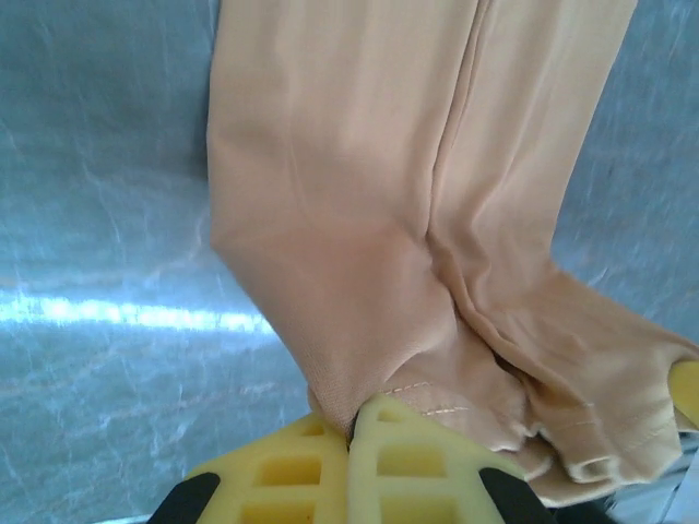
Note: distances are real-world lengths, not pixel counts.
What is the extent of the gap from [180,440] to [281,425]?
0.162 feet

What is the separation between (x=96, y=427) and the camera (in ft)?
0.573

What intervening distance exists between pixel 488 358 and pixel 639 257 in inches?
9.03

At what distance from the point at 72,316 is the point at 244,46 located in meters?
0.117

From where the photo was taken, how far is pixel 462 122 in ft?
0.686

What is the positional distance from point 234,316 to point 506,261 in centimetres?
14.8

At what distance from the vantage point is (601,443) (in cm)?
16.0

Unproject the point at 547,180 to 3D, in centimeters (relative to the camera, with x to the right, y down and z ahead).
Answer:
(12.0, -4.9, 25.2)

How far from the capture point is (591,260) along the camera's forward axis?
30.8 centimetres

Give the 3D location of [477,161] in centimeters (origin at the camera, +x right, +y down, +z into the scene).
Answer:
(6.9, -5.3, 22.1)

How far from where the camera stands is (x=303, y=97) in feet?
0.554

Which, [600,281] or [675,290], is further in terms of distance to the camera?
[675,290]

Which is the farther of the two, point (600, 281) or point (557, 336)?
point (600, 281)

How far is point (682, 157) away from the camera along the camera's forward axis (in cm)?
32.4

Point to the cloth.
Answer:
[360, 273]

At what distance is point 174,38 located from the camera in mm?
145

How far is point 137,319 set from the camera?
16.9 centimetres

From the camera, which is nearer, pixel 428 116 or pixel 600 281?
pixel 428 116
